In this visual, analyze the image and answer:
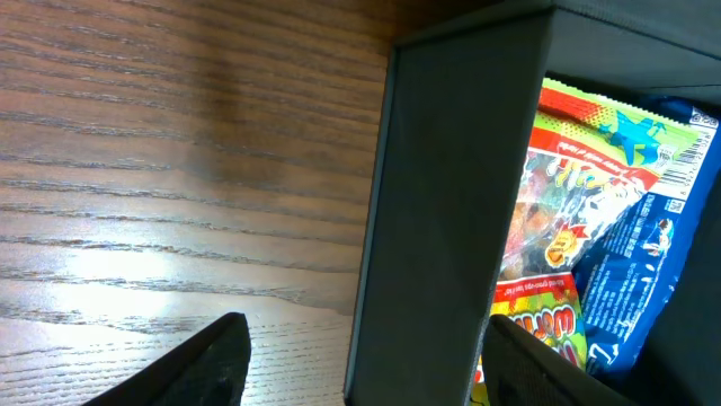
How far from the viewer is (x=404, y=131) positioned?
0.474 ft

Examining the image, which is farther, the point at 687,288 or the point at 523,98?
the point at 687,288

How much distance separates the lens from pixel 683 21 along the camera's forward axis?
0.092 m

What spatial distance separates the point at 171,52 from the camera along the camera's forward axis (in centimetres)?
12.5

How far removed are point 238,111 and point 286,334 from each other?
0.103m

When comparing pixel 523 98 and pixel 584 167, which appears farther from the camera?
pixel 584 167

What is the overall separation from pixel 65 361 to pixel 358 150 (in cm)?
14.3

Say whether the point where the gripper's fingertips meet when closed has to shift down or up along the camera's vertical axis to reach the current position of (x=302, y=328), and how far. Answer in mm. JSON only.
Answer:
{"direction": "down", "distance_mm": 26}

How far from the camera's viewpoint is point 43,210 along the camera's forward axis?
125 mm

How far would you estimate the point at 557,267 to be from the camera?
8.24 inches

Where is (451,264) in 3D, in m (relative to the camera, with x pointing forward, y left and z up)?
(0.116, -0.027, -0.019)

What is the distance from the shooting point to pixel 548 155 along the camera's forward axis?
0.165m

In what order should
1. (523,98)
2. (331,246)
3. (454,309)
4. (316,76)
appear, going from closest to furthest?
1. (523,98)
2. (454,309)
3. (316,76)
4. (331,246)

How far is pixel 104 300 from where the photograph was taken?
0.458 ft

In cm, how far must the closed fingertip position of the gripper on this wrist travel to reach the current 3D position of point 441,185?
5.5

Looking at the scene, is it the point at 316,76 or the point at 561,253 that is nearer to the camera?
the point at 316,76

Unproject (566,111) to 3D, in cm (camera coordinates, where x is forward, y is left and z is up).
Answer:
(16.2, -9.0, 4.1)

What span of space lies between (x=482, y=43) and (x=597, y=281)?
6.65 inches

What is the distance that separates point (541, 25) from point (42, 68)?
0.146 metres

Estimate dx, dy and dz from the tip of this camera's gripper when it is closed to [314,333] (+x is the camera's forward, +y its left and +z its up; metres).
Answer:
(0.083, 0.023, -0.030)

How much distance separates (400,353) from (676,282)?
171mm

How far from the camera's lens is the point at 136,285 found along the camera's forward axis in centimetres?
14.2

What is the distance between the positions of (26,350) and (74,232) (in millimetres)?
50

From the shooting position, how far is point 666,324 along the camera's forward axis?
0.218 meters

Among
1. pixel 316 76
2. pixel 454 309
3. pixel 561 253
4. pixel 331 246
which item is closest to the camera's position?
pixel 454 309

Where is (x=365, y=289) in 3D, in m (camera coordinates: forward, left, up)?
(0.177, 0.000, -0.041)

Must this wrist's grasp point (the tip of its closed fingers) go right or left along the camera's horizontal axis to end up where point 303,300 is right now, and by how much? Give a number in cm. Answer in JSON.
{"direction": "left", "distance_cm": 2.8}
